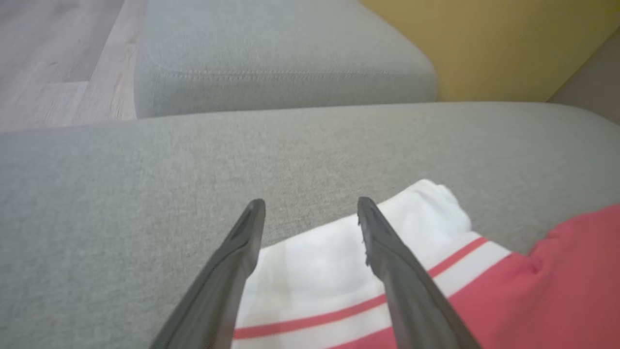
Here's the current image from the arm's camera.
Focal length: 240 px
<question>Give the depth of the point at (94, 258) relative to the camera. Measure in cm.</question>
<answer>11.4 centimetres.</answer>
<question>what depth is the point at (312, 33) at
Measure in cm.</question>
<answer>40.3 centimetres.</answer>
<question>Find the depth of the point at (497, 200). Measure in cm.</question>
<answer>18.0 centimetres.</answer>
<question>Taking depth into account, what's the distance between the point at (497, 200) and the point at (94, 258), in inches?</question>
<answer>10.4 inches.</answer>
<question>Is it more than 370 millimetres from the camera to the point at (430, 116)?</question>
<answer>No.</answer>
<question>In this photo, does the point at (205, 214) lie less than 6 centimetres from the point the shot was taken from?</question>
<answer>No.</answer>
